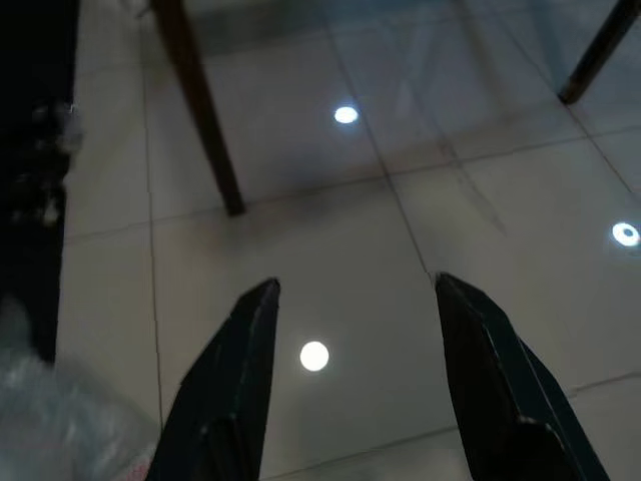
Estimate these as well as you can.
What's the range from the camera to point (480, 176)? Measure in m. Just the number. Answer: 0.955
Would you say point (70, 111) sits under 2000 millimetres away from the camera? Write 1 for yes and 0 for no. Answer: 1
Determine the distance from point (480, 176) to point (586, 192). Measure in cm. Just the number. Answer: 23.9
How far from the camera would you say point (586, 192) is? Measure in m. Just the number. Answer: 0.931
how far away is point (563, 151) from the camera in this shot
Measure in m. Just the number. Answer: 0.991
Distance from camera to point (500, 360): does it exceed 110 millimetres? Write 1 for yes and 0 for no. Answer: 0
